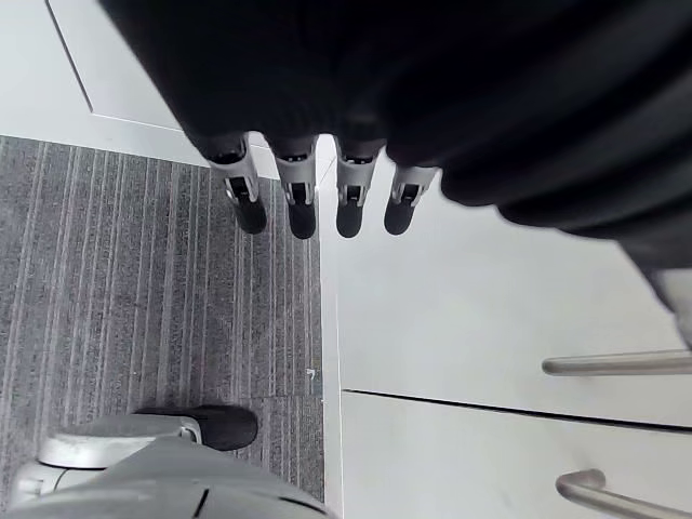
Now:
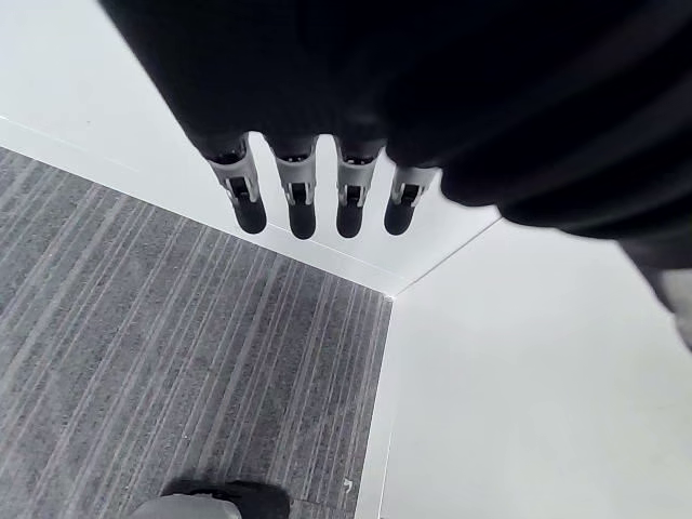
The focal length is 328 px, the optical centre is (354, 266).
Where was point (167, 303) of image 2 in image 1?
[60, 247]
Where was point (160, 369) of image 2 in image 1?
[80, 316]
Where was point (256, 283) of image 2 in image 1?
[158, 202]
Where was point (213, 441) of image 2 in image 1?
[165, 370]
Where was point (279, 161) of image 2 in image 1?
on the gripper
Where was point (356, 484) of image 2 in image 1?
[318, 371]
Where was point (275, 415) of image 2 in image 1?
[222, 331]
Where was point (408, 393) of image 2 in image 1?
[344, 278]
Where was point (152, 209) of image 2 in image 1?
[2, 140]
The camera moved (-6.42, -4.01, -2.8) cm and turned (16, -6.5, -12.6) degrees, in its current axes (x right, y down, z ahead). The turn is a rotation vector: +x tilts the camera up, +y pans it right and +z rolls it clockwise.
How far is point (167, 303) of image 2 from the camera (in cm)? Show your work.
In image 1: (60, 247)
Lens distortion: small
With the camera's turn undone = (60, 247) rotated by (-16, 6.5, 12.6) degrees = (122, 282)
Disparity in x = 122 − 167 = -45 px
Pixels from centre = 122 − 354 = -232 px
Depth = (focal length × move right − pixels from centre × move ahead) / disparity = (328 × (-6.42) − (-232) × (-2.8)) / (-45) = (-2105.76 − 649.6) / (-45) = -2755.36 / (-45) = 61.2 cm
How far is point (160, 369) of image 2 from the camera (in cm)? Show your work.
In image 1: (80, 316)
Lens distortion: small
With the camera's turn undone = (80, 316) rotated by (-16, 6.5, 12.6) degrees = (111, 349)
Disparity in x = 111 − 160 = -49 px
Pixels from centre = 111 − 354 = -243 px
Depth = (focal length × move right − pixels from centre × move ahead) / disparity = (328 × (-6.42) − (-243) × (-2.8)) / (-49) = (-2105.76 − 680.4) / (-49) = -2786.16 / (-49) = 56.9 cm
